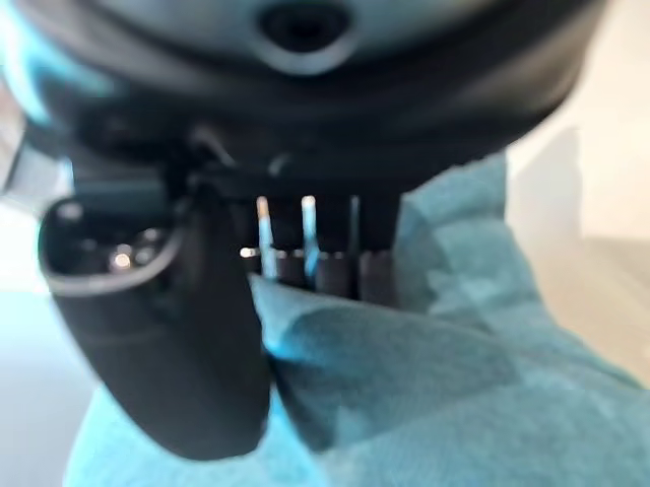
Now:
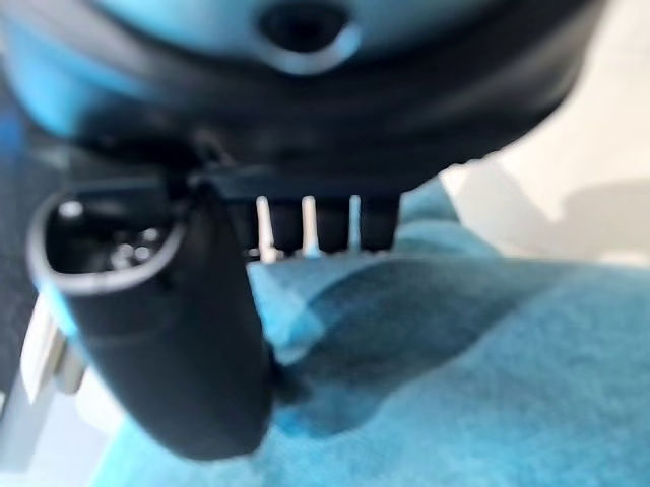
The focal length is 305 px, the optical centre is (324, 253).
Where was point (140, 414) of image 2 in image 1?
on the gripper
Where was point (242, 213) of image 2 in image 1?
on the gripper
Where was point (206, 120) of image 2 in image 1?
on the gripper
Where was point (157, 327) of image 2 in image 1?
on the gripper
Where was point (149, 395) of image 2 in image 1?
on the gripper
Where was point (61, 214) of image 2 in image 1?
on the gripper
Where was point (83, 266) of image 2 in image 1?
on the gripper
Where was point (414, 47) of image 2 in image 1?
on the gripper
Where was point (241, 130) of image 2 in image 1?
on the gripper
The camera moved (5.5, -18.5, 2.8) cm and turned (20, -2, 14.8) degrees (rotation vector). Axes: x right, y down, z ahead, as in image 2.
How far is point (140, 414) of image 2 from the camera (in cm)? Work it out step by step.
Same point in image 1: it moves with the camera, so can't triangulate
Estimated depth ≈ 7.2 cm
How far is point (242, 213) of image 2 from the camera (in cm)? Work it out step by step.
Same point in image 1: it moves with the camera, so can't triangulate
Estimated depth ≈ 11.2 cm
